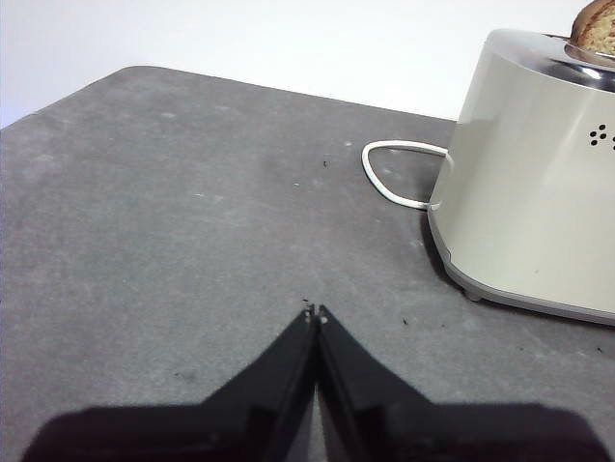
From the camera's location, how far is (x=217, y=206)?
410 mm

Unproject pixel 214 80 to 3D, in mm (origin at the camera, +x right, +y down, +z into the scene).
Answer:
(-156, -253, 743)

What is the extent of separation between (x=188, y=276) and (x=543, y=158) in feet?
0.821

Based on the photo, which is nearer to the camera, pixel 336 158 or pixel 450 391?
pixel 450 391

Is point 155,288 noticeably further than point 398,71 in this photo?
No

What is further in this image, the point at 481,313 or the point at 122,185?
the point at 122,185

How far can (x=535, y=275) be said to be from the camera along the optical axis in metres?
0.309

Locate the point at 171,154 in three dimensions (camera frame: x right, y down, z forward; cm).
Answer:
(-15.0, -8.5, 48.7)

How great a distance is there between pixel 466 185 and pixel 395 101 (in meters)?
0.471

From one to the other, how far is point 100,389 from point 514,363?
25.6 cm

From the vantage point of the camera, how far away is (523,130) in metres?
0.271

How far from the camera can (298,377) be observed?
0.314 ft

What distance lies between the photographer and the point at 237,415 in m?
0.056

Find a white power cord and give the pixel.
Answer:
[377,185]

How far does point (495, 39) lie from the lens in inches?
12.61

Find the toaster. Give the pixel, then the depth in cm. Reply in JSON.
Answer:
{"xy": [541, 183], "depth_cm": 27.5}

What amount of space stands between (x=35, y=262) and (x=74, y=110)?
310 millimetres

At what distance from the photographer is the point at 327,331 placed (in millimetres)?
111

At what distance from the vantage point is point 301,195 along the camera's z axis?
451mm
